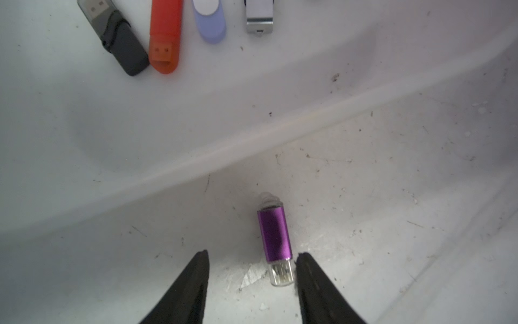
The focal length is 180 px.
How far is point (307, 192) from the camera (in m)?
0.123
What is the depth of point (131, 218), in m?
0.123
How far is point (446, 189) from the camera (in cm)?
12.4
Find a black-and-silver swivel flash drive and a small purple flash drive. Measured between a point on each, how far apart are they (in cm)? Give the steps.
Black-and-silver swivel flash drive: pixel (112, 28), depth ≈ 11.3 cm
Small purple flash drive: pixel (270, 213), depth ≈ 11.6 cm
Offset in the image plane ≈ 14.6 cm
Depth offset = 11.6 − 11.3 = 0.3 cm
Straight-line distance = √(offset in the image plane² + depth offset²) = √(14.6² + 0.3²) = 14.6 cm
